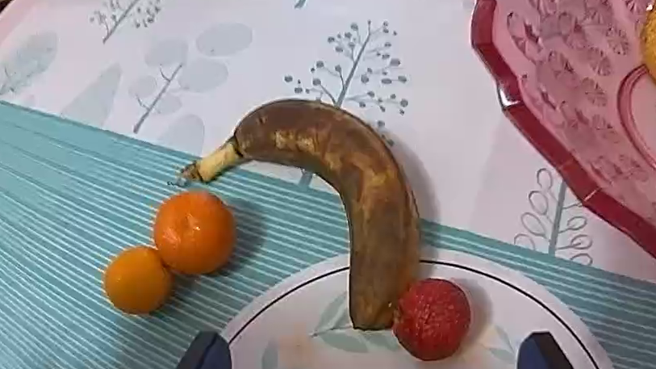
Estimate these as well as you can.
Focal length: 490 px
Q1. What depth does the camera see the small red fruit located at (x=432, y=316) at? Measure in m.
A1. roughly 0.189 m

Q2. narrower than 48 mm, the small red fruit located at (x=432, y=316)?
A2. yes

